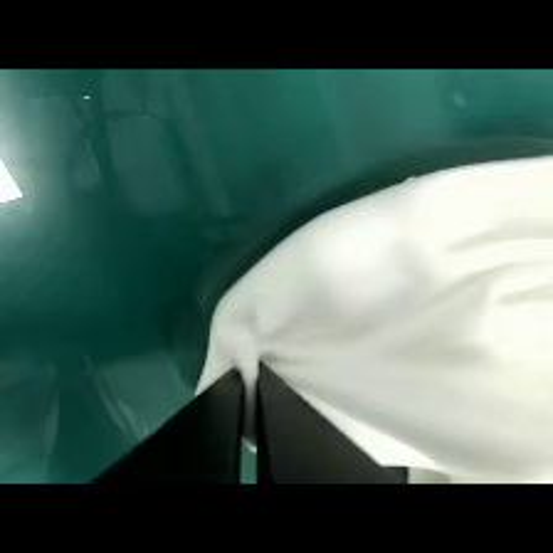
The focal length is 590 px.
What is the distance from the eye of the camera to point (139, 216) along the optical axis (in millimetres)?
144

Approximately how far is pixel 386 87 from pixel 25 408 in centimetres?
12.4

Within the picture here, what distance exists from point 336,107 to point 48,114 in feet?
0.224

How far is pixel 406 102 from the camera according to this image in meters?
0.151

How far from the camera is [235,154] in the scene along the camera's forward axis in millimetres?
145

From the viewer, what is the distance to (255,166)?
14.7 centimetres

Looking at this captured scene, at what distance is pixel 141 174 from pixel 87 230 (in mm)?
19

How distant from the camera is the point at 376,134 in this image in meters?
0.153

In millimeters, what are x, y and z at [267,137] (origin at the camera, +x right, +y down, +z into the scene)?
(2, -37, 145)

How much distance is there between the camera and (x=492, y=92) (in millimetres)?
157

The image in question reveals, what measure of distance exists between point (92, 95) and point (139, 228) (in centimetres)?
3.2

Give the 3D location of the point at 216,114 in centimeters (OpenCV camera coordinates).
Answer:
(-1.0, -4.1, 14.0)

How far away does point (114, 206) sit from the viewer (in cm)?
14.2

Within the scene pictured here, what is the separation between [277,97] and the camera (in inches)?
5.62

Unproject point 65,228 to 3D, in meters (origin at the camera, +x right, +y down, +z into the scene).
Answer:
(-0.046, -0.014, 0.141)

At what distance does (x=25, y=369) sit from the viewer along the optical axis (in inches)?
5.92

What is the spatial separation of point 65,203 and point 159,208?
0.072ft

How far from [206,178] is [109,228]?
2.6 centimetres
